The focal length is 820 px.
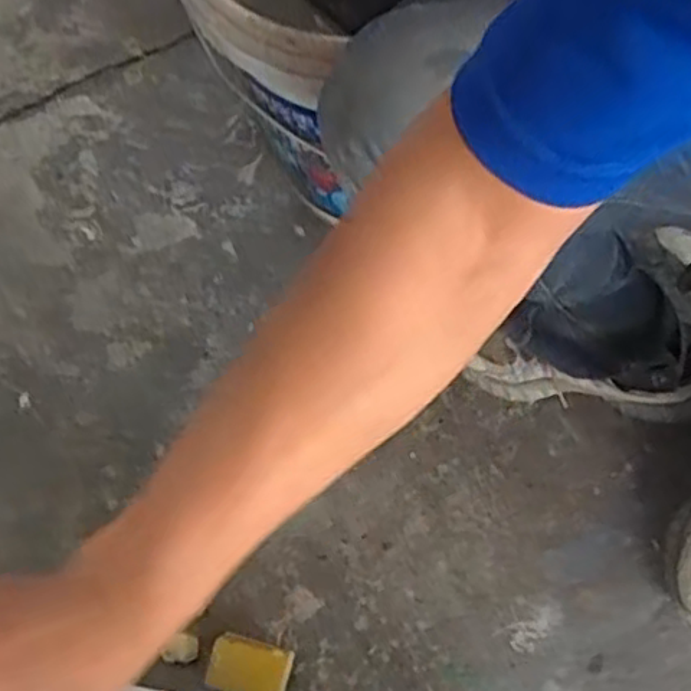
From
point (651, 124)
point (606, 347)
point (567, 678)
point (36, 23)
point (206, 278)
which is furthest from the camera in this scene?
point (36, 23)

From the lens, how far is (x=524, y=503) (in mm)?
826

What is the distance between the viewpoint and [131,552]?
0.319 meters

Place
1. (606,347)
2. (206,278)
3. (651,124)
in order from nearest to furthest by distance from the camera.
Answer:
(651,124) → (606,347) → (206,278)

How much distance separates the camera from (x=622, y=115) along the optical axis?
0.906 feet

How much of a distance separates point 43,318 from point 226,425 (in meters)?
0.666

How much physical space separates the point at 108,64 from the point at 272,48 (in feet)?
1.573

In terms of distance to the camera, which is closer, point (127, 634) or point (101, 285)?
point (127, 634)

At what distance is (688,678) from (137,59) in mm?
901

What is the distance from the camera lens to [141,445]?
87.2cm

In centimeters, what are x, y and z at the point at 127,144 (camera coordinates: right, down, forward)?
(-24.6, -22.5, 96.4)

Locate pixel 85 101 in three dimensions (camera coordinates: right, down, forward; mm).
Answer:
(-298, -279, 988)

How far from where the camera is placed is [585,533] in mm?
808

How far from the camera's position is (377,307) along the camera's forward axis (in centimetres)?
32.1

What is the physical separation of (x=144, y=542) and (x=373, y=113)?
286mm

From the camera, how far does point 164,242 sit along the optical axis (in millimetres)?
933

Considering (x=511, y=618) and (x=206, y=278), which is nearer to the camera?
(x=511, y=618)

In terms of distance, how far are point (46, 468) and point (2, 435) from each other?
0.062 metres

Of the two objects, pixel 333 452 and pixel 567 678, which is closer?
pixel 333 452

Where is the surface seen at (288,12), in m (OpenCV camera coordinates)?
(-0.053, -0.318, 0.818)

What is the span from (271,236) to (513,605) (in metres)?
0.473

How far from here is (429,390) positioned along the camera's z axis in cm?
34.6

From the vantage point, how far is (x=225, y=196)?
939 millimetres
